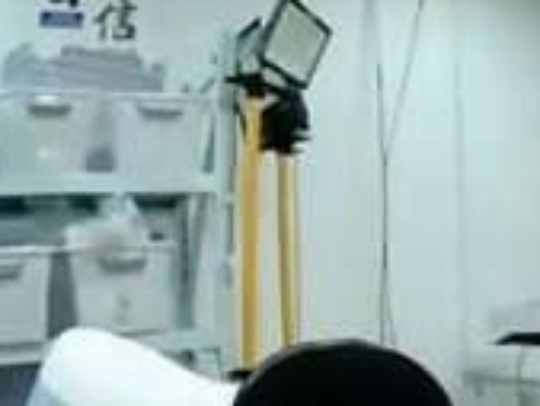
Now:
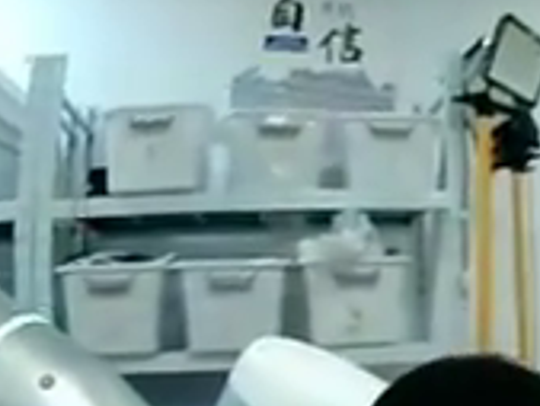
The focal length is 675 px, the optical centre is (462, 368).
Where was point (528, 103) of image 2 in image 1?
[300, 85]
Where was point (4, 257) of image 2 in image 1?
out of view
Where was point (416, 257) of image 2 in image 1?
[181, 242]
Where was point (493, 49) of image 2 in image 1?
[270, 29]
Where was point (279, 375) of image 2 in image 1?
[95, 371]
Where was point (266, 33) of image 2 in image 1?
[43, 8]
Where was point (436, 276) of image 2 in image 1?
[199, 261]
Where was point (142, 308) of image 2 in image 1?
out of view
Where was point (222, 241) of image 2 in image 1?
out of view
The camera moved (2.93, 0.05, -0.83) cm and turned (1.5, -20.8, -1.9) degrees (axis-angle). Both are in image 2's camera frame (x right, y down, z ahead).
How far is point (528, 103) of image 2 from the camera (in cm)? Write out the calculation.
In image 1: (300, 85)
Lens distortion: too large to triangulate
Depth by eye: about 172.7 cm
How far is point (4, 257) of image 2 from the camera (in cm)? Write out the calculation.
In image 1: out of view, so can't triangulate
Depth by eye: about 151.1 cm
